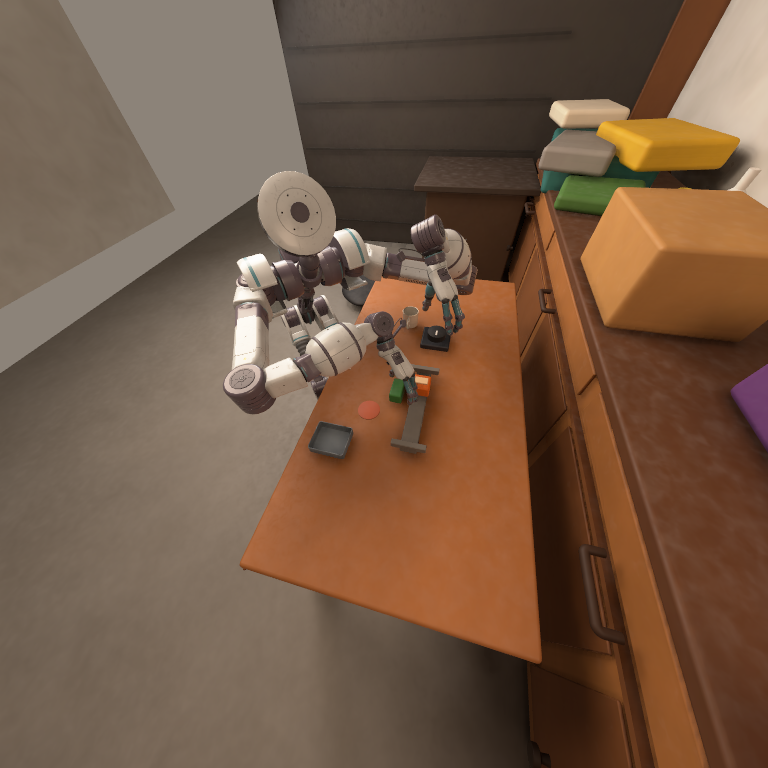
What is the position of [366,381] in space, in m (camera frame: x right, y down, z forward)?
(-0.074, -0.011, 1.178)

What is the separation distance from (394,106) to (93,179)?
3950 millimetres

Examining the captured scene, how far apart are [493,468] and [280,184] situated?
1.12m

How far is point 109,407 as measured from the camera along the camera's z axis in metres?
2.13

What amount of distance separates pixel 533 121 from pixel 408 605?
363.3 cm

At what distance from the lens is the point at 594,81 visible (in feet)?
7.35

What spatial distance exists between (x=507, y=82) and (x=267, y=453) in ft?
11.60

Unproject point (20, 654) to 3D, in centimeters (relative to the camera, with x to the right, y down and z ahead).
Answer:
(-164.6, 122.5, 126.7)

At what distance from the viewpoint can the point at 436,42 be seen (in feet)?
7.49

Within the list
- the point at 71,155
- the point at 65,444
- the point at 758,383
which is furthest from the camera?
the point at 71,155

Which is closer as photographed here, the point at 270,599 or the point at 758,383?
the point at 758,383

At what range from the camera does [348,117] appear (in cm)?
277.9

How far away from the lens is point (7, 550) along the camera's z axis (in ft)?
5.04

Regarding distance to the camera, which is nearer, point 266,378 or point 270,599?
point 266,378

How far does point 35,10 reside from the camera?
292.3 cm

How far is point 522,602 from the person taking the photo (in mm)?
706

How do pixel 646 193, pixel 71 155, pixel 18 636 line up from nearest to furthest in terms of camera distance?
pixel 646 193, pixel 18 636, pixel 71 155

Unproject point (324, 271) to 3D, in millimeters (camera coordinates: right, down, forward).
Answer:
(-237, -448, 1115)

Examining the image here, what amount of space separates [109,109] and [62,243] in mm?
1899

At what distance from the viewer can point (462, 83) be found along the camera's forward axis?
242.1cm

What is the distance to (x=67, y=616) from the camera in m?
1.35

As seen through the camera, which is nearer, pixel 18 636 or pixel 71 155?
pixel 18 636

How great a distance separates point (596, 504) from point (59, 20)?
6.51m
